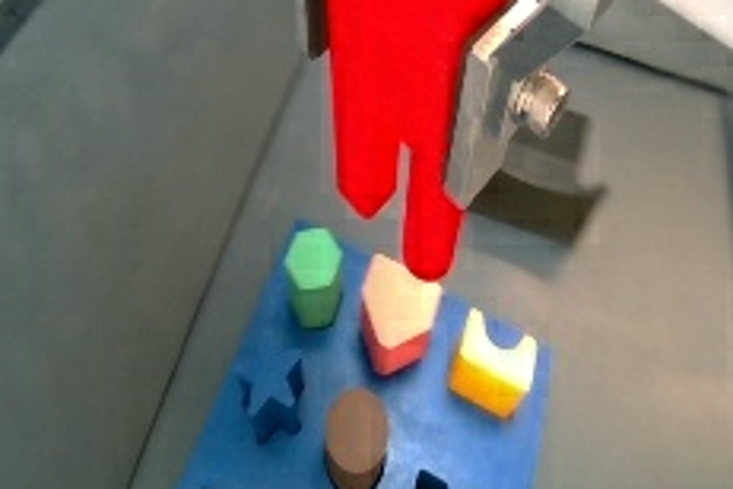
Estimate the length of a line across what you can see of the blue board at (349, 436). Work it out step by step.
Actual size ≈ 23.6 cm
Edges: (213, 415), (536, 465)
Apparent size = √((536 - 213)² + (465 - 415)²) = 327 px
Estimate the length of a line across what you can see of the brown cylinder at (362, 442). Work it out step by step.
Actual size ≈ 3.6 cm
Edges: (328, 442), (385, 442)
Apparent size = 385 - 328 = 57 px
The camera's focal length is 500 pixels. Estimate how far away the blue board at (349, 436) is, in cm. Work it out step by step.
Distance from the camera = focal length × actual size / apparent size = 500 × 23.6 / 327 = 36.1 cm
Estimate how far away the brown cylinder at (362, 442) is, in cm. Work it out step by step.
Distance from the camera = focal length × actual size / apparent size = 500 × 3.6 / 57 = 31.6 cm
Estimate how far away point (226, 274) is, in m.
0.466
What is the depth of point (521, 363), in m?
0.335
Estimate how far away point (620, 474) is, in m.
0.403
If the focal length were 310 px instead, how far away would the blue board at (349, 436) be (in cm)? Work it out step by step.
Distance from the camera = focal length × actual size / apparent size = 310 × 23.6 / 327 = 22.4 cm
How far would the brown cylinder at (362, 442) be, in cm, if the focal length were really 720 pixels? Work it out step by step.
Distance from the camera = focal length × actual size / apparent size = 720 × 3.6 / 57 = 45.5 cm
